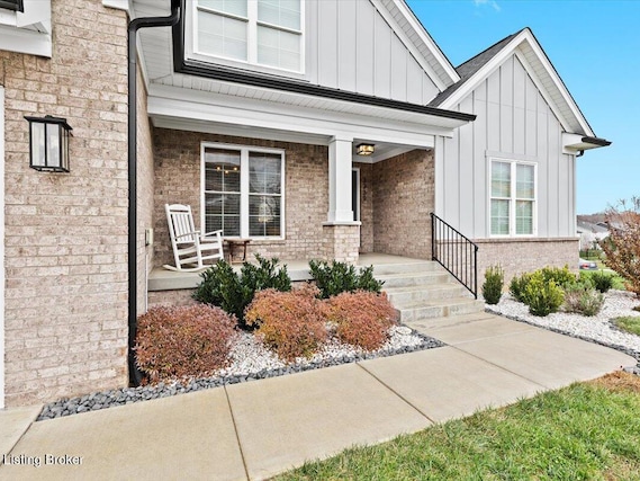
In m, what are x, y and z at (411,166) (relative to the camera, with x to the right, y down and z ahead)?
(2.27, -1.85, 8.25)

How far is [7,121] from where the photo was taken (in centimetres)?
287

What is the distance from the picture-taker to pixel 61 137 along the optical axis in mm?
2914

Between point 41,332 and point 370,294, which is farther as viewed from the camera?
point 370,294

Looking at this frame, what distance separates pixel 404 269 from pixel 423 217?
167 cm

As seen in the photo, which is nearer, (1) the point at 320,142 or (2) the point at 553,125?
(1) the point at 320,142

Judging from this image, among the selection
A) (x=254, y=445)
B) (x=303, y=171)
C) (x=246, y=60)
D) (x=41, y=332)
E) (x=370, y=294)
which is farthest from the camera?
(x=303, y=171)

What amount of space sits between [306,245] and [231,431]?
5.59 metres

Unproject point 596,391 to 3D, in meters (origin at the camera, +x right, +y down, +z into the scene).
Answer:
(2.72, 1.48, 3.27)

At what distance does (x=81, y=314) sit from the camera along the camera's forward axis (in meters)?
3.13

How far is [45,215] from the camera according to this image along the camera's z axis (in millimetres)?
3006

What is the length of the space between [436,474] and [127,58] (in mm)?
4488

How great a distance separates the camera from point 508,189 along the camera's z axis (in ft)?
28.3

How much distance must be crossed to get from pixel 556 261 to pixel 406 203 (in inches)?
185

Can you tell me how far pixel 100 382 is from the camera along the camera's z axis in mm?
3197

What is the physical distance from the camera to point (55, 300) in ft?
9.99

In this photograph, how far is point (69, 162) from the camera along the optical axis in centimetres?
308

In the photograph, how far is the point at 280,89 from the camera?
18.0 ft

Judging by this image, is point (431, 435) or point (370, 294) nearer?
point (431, 435)

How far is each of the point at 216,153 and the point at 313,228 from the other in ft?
9.14

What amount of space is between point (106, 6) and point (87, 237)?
224 cm

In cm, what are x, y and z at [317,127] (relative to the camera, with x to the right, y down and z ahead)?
(-4, -216, 632)

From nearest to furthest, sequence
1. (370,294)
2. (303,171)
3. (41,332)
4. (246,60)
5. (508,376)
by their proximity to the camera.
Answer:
(41,332) → (508,376) → (370,294) → (246,60) → (303,171)
